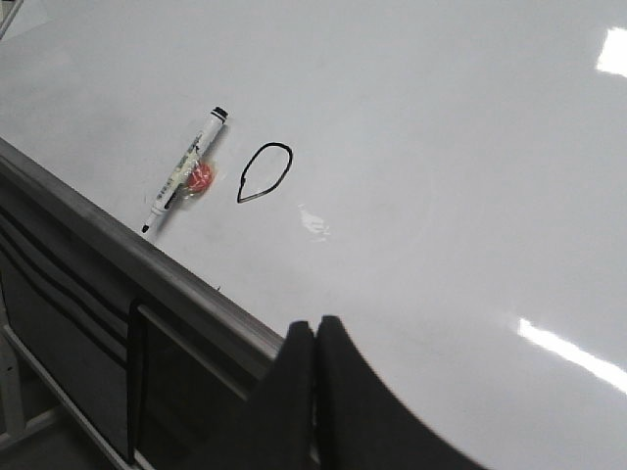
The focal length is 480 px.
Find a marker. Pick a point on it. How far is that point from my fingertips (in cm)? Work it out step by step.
Where the fingertips would meet: at (320, 355), depth ~ 11.7 cm
Marker: at (177, 180), depth ~ 45.1 cm
Forward = object depth - fingertip depth = 45.1 - 11.7 = 33.4 cm
Right of the fingertips ~ -13.1 cm
Down from the fingertips ~ -7.3 cm
Total distance = sqrt(forward**2 + right**2 + down**2) = sqrt(33.4**2 + (-13.1)**2 + (-7.3)**2) = 36.6 cm
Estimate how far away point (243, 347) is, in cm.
39.9
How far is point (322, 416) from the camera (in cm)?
9.5
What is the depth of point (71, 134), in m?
0.574
